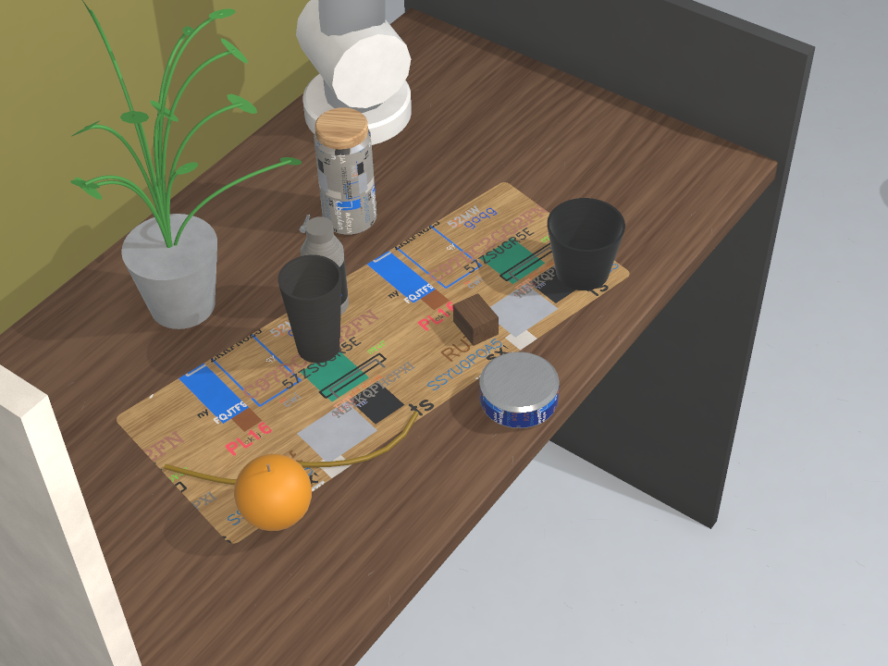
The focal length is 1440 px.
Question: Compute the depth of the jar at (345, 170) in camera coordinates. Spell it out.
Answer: Five feet.

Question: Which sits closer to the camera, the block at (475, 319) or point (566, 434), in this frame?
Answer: The block at (475, 319).

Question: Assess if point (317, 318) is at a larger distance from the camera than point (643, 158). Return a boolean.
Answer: False

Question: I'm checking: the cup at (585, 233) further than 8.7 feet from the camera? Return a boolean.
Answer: False

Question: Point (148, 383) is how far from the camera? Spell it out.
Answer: Five feet.

